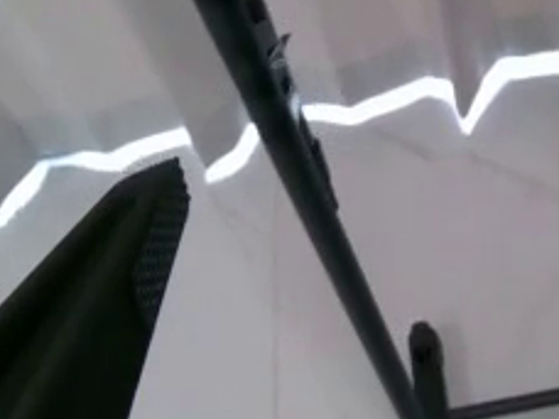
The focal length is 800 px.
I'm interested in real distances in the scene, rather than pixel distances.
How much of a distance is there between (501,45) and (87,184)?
2.333ft

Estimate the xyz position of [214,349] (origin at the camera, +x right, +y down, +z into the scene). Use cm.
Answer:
(-8.2, 18.5, 108.7)

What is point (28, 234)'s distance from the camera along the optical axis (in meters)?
1.354

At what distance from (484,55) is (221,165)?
0.459 m

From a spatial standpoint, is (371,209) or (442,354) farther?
(371,209)

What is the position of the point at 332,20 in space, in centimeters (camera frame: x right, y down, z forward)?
(8.2, -29.0, 124.1)

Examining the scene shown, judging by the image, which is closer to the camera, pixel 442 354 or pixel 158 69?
pixel 442 354

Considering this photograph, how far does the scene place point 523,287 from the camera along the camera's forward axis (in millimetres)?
1009

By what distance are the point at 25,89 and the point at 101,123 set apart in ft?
0.407

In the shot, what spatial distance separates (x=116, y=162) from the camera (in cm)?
140.9

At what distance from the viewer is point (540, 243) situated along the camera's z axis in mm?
1043

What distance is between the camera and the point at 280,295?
3.644 ft

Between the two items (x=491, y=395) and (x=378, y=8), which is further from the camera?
(x=378, y=8)

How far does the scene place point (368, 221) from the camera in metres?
1.172

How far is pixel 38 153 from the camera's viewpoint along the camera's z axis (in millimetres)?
1453

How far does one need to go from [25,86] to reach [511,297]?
2.744 feet

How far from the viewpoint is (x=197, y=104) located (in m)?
1.295

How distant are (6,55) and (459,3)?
696mm

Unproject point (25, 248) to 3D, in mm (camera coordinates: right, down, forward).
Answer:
(-386, 62, 1335)

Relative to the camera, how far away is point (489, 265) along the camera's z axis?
1.051 meters

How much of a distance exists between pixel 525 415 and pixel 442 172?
1.366ft
